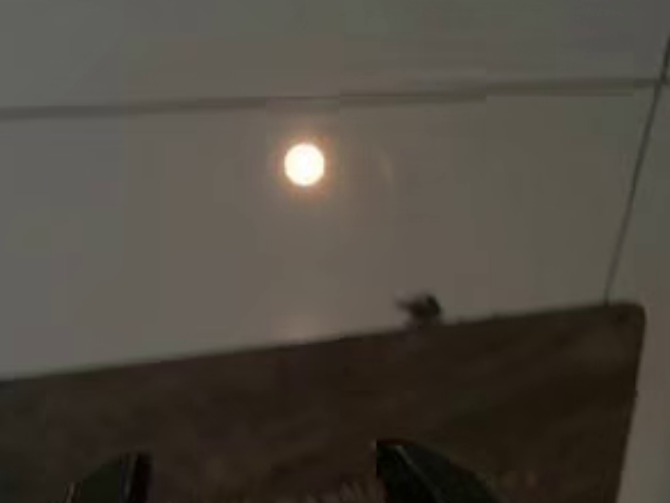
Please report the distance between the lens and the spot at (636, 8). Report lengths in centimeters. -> 61.5 cm.
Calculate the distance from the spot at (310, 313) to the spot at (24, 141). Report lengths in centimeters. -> 24.7 cm.
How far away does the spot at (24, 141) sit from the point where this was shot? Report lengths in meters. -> 0.608 m.
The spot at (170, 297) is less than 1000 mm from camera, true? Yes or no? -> Yes.
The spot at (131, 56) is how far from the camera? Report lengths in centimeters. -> 58.5 cm.
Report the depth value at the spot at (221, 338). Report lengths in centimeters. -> 71.0 cm.
